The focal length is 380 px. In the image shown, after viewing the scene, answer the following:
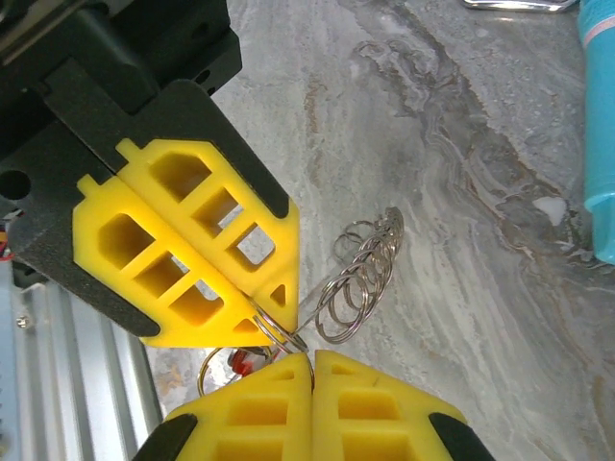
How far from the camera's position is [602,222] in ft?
0.720

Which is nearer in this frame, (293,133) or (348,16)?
(293,133)

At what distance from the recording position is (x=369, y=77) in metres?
0.334

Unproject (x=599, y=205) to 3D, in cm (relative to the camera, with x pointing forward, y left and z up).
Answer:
(22.4, -17.5, 1.6)

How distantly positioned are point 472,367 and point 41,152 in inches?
8.96

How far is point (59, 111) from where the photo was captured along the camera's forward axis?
0.072 meters

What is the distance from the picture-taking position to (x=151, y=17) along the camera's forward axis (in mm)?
92

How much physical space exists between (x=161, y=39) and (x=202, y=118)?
0.106 ft

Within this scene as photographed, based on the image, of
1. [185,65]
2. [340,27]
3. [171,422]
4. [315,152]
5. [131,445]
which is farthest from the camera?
[340,27]

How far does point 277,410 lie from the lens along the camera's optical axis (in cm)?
7.2

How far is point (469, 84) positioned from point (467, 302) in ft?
0.605

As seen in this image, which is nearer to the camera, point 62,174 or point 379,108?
point 62,174

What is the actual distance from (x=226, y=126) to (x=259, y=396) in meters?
0.057

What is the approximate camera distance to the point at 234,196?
88 mm

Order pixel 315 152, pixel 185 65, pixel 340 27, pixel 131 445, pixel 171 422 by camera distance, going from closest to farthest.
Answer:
pixel 171 422, pixel 185 65, pixel 131 445, pixel 315 152, pixel 340 27

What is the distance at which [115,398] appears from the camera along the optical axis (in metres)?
0.257

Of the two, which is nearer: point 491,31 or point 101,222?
point 101,222

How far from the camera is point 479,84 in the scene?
1.000ft

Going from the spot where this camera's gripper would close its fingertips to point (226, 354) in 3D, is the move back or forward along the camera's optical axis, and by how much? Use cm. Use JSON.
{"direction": "forward", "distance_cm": 15.8}

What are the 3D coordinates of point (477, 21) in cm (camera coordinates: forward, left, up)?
(33.6, -15.2, 19.0)

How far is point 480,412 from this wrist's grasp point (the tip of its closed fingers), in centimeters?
16.2

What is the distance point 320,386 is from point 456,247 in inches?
8.00

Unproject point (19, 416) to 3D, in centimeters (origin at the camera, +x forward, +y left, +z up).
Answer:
(26.3, 20.5, -13.1)

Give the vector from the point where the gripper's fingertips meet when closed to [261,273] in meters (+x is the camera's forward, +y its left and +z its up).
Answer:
(0.002, 0.013, 0.025)

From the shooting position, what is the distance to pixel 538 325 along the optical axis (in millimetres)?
220

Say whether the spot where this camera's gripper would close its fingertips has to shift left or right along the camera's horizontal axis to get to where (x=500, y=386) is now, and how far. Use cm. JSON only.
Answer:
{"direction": "right", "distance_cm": 10.7}

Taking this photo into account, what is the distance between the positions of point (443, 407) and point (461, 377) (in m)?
0.174
